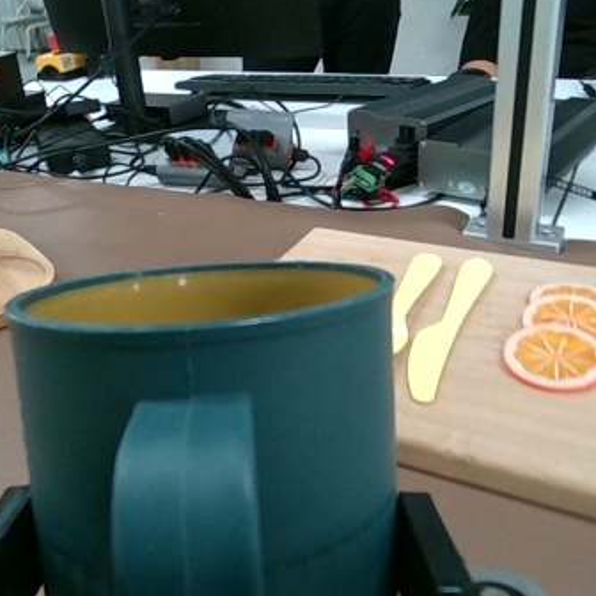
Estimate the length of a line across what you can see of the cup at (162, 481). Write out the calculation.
Physical size: about 6.8 cm
Edge pixels: (30, 484), (394, 478)
Size in the image = sqrt((394 - 30)^2 + (484 - 478)^2) = 364 px
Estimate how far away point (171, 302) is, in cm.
16.8
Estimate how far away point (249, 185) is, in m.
0.782
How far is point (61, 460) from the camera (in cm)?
11.6
